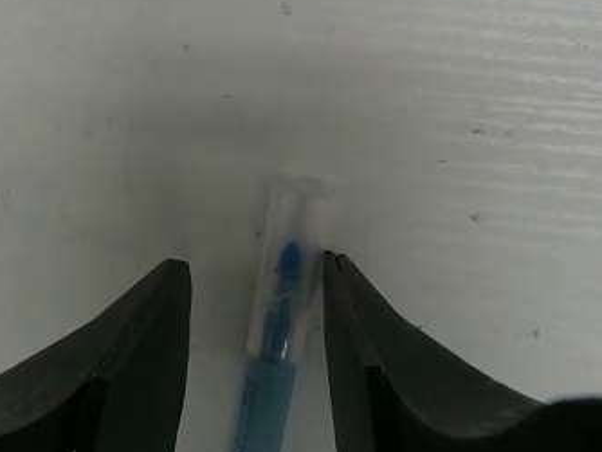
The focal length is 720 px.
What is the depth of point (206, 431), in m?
0.17
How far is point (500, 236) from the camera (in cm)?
14.4
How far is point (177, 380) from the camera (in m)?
0.13
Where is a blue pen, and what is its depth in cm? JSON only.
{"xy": [287, 283], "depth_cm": 15.4}
